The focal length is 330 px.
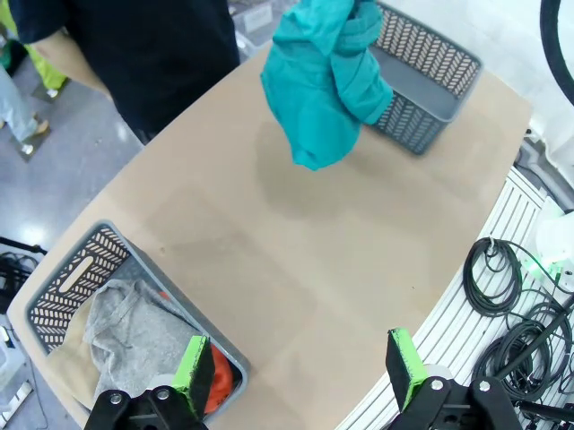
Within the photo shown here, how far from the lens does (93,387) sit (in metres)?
0.32

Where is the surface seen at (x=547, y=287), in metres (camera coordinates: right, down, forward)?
(0.650, 0.180, 0.604)

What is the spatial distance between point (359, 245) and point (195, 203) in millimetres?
281

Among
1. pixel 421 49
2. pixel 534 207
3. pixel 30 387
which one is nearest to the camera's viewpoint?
pixel 421 49

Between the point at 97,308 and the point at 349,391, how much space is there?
1.234 ft

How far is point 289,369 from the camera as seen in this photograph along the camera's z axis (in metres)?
0.45

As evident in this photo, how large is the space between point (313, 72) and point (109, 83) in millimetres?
546

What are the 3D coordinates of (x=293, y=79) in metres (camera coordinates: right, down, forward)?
(0.007, -0.123, 0.279)

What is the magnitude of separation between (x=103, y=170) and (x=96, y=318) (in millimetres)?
1455

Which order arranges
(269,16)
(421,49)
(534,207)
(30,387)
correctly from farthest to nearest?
(269,16) > (30,387) > (534,207) > (421,49)

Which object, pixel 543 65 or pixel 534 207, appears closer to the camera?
pixel 534 207

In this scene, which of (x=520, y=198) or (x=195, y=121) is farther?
(x=520, y=198)

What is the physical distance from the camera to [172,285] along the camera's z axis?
46.4 centimetres

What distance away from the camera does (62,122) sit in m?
1.67

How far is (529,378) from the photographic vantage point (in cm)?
52.4

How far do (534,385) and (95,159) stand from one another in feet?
6.75

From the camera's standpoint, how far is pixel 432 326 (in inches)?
23.73

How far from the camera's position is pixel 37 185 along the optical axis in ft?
5.01

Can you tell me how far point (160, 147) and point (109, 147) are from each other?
126.4 cm

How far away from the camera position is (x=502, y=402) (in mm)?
67

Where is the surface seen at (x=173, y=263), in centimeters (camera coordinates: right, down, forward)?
(-18.3, 8.0, 50.8)

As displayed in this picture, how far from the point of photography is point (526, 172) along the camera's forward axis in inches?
60.19
